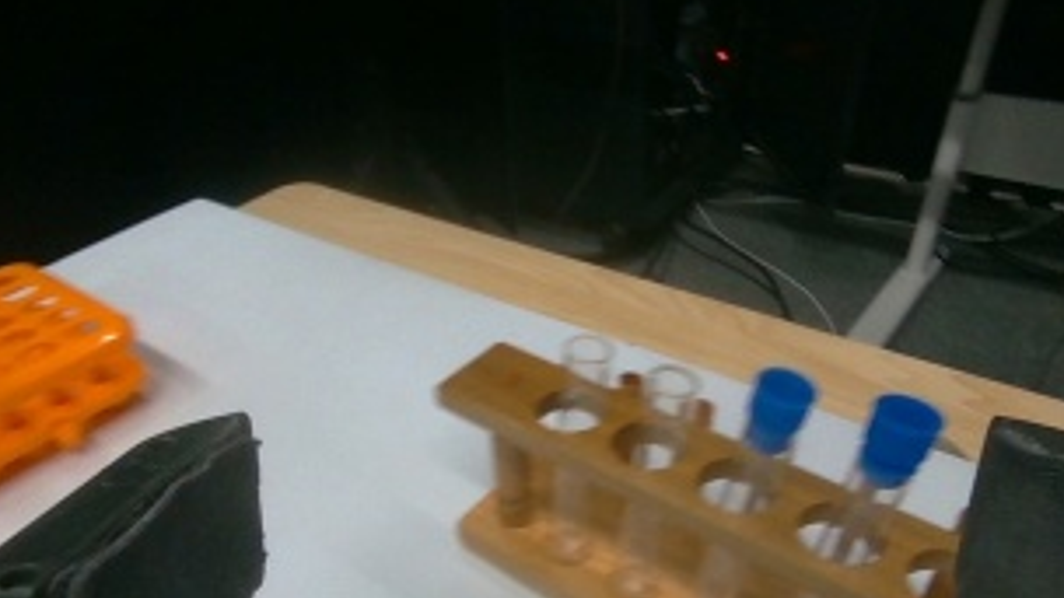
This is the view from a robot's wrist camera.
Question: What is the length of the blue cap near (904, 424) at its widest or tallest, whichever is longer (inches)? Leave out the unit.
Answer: 0.8

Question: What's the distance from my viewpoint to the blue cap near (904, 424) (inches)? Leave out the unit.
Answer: 7.0

